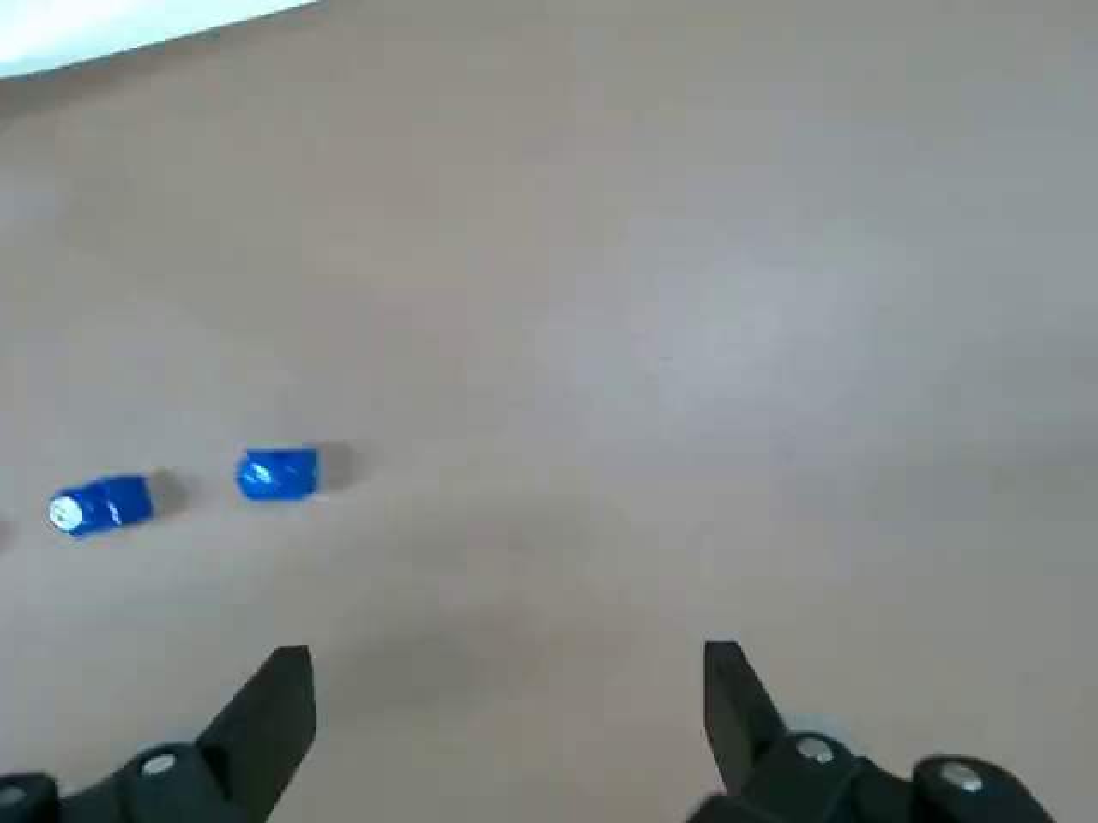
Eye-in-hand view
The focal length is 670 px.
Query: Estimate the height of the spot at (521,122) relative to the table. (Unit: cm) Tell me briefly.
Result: The spot at (521,122) is 0.0 cm above the table.
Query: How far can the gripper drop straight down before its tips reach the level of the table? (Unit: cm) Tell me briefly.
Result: The tool tip's height over the table is 29.4 cm.
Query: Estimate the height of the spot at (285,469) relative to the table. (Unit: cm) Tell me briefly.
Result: Measured up from the table, the spot at (285,469) is at 5.4 cm.
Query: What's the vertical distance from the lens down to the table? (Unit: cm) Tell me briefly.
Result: The camera is 45.1 cm above the table.
